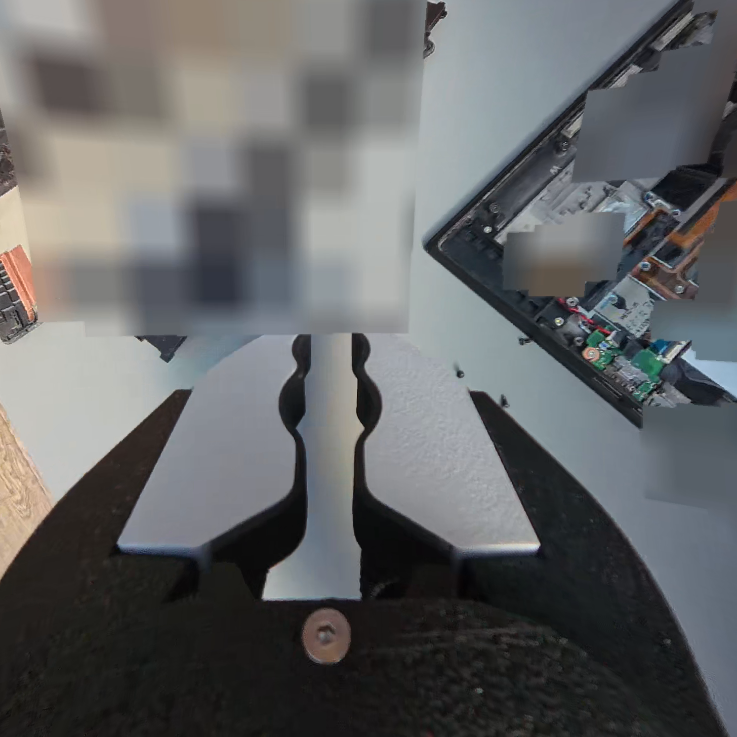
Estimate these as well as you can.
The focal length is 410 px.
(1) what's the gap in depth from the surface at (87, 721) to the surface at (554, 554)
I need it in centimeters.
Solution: 2.5 centimeters
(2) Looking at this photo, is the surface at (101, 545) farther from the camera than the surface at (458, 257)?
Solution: nope
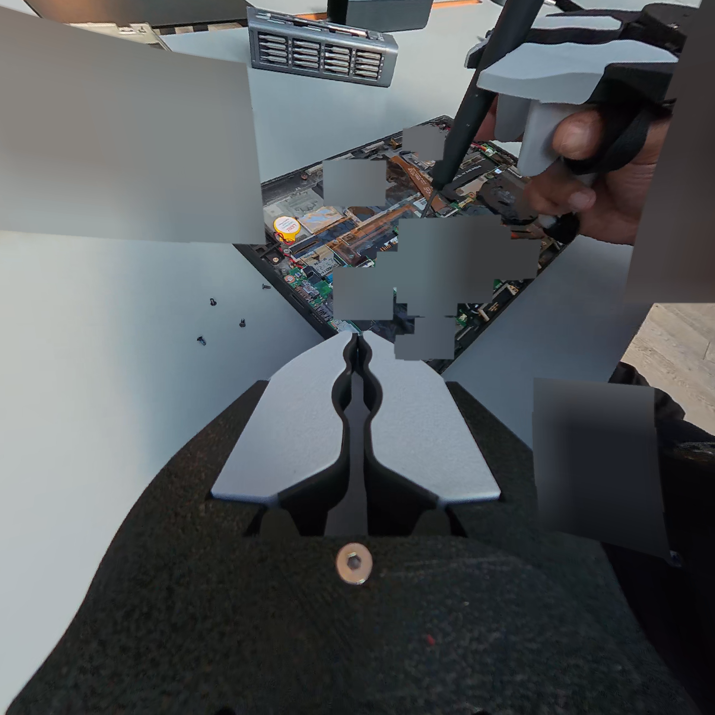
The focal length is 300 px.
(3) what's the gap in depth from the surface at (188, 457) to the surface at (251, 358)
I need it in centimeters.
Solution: 12.0 centimeters
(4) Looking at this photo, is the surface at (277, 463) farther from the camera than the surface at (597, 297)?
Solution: nope
